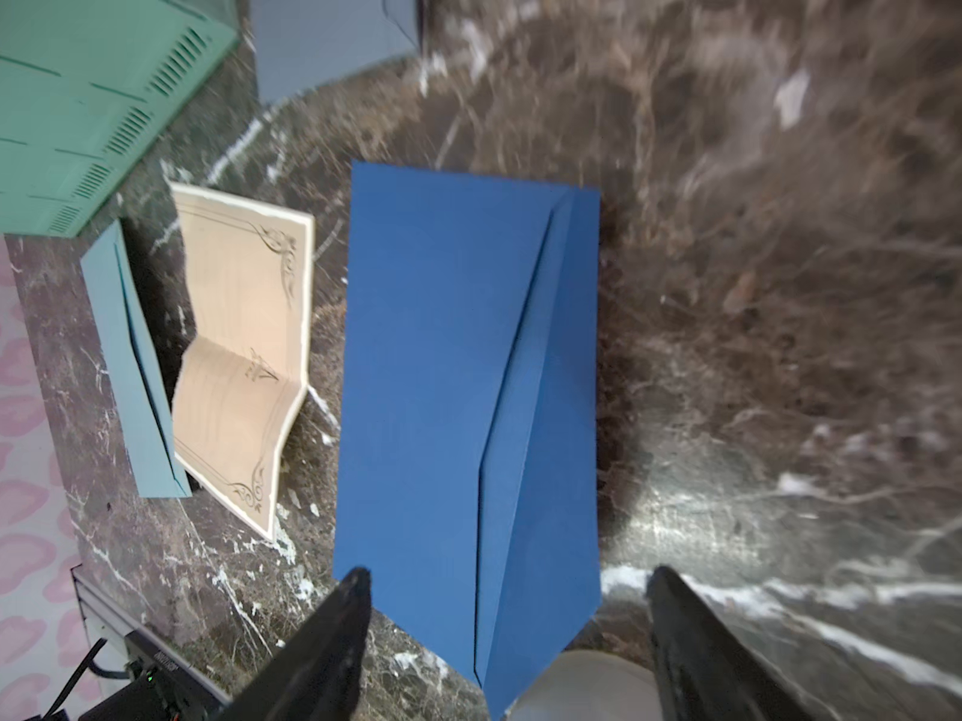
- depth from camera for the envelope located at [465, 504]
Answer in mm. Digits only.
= 172
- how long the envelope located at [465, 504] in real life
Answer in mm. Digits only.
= 198
